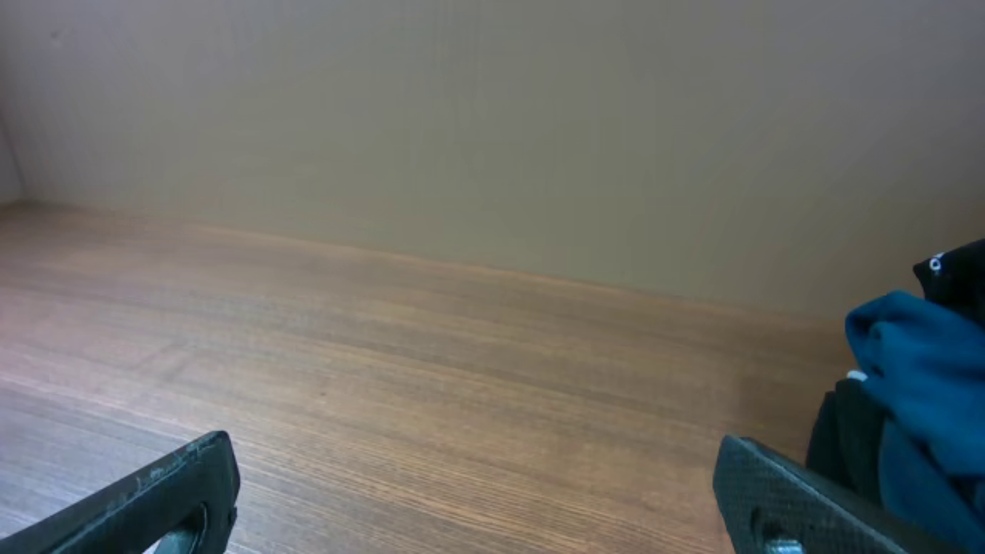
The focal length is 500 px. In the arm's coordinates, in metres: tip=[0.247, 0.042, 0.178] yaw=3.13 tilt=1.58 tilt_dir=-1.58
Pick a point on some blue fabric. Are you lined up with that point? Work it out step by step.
Blue fabric: at (924, 370)
Going straight down, the gripper lands: below the image
Offset right in the image ≈ 0.259 m
Offset up in the image ≈ 0.171 m
Image right, in the arm's axes = (cos(yaw), sin(yaw)) = (cos(3.13), sin(3.13)) = (-1.000, 0.012)
Image up, in the arm's axes = (-sin(yaw), cos(yaw)) = (-0.012, -1.000)
Move = offset right × image right + offset up × image up = 0.259 × (-1.000, 0.012) + 0.171 × (-0.012, -1.000) = (-0.261, -0.168) m
New position = tip + move = (0.247, 0.042) + (-0.261, -0.168) = (-0.014, -0.126) m
Distance to move = √((-0.261)² + (-0.168)²) = 0.310 m
Lined up (within 0.02 m)? 0.310 ≥ 0.02, so no
